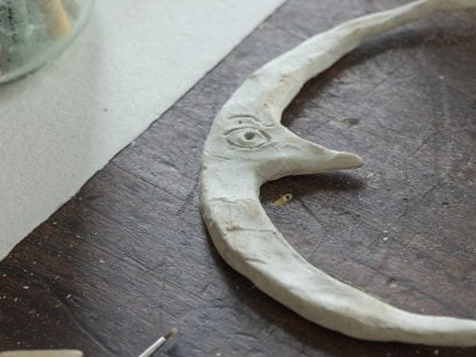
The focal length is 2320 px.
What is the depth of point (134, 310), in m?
0.629
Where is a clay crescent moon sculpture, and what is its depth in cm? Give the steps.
Position in the image: (287, 153)
Endpoints: (262, 67), (384, 341)
Size in the image = sqrt((384 - 262)**2 + (341 - 67)**2) = 300 px
True size ~ 8.4 cm
Depth = focal length * true size / size in the image = 2320 * 8.4 / 300 = 65.0 cm
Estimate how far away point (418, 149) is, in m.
0.665
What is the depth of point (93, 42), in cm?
71.2
